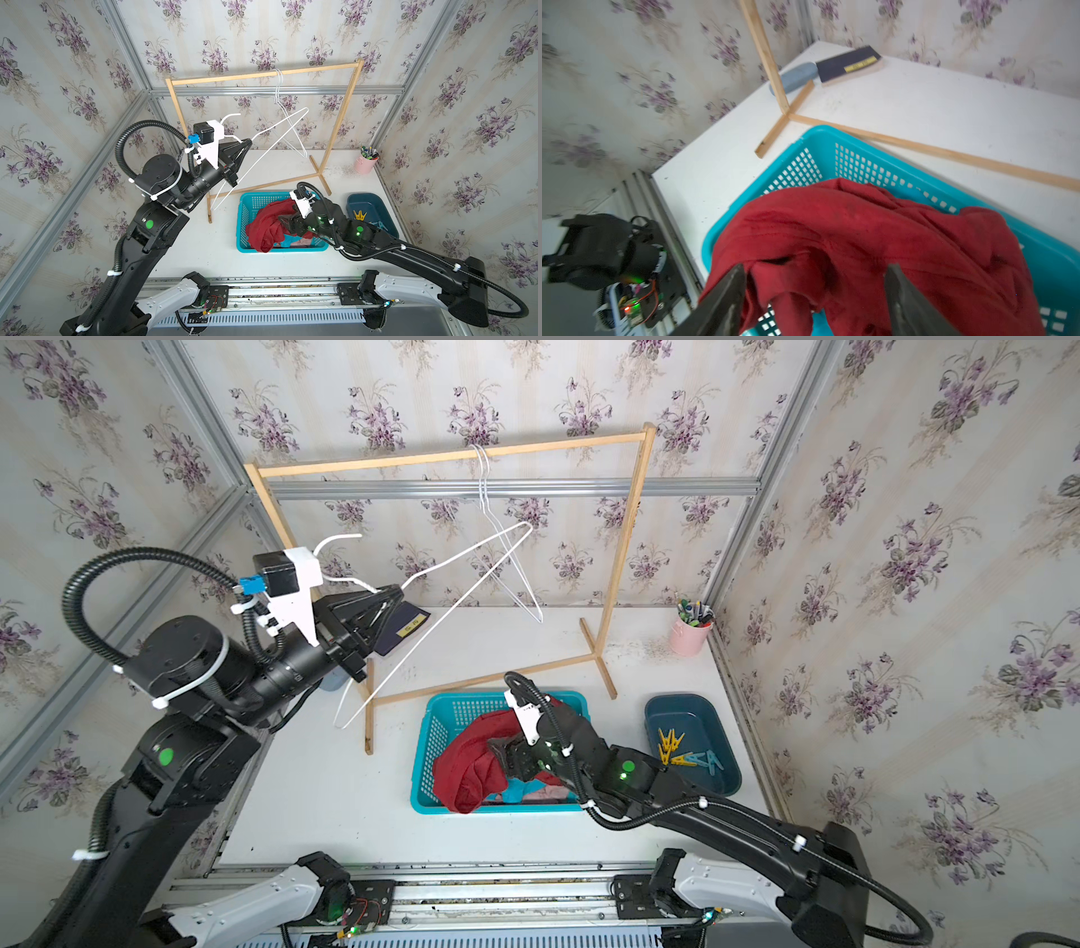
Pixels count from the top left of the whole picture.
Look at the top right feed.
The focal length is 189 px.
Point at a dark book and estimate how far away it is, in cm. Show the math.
Location: (848, 65)
Opposite edges: (819, 74), (879, 54)
Apparent size = √((879 - 819)² + (74 - 54)²) = 63 px
Real size ≈ 18.5 cm
Distance from the camera = focal length · real size / apparent size = 189 · 18.5 / 63 = 55.5 cm
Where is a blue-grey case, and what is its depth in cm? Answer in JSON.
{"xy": [795, 77], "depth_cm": 57.2}
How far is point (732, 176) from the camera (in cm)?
45.4
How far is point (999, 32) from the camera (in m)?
0.410
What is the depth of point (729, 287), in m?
0.084
